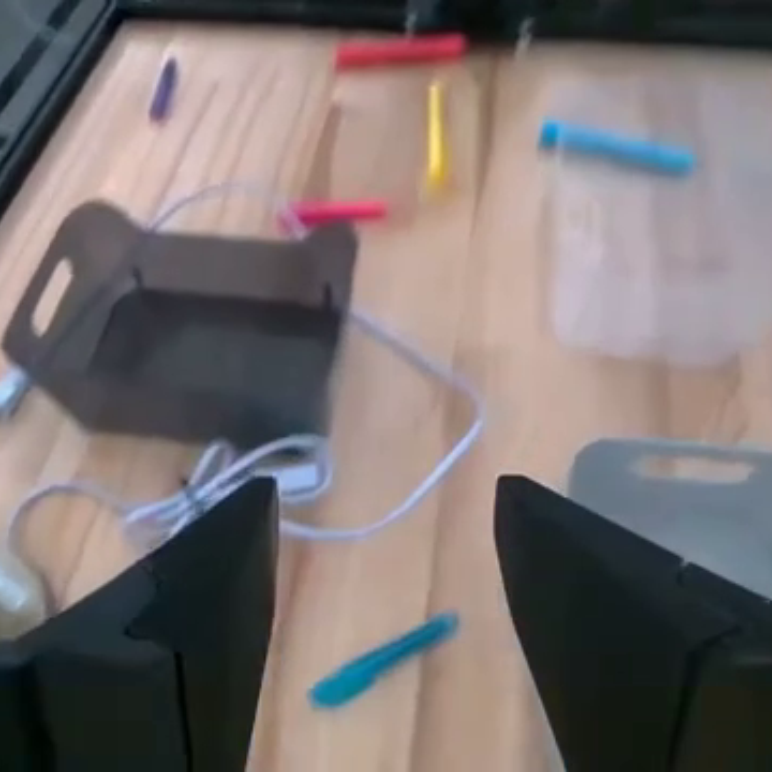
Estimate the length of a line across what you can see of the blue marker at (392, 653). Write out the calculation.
True span ≈ 9.0 cm
Opposite edges: (313, 704), (455, 613)
Apparent span = √((455 - 313)² + (704 - 613)²) = 169 px
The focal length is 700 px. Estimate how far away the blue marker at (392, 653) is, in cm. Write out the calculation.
Distance = focal length × true span / apparent span = 700 × 9.0 / 169 = 37.3 cm
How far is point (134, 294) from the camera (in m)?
0.52
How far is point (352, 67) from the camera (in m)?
0.66
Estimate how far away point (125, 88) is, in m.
0.66
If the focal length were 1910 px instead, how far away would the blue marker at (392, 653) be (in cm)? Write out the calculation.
Distance = focal length × true span / apparent span = 1910 × 9.0 / 169 = 101.7 cm
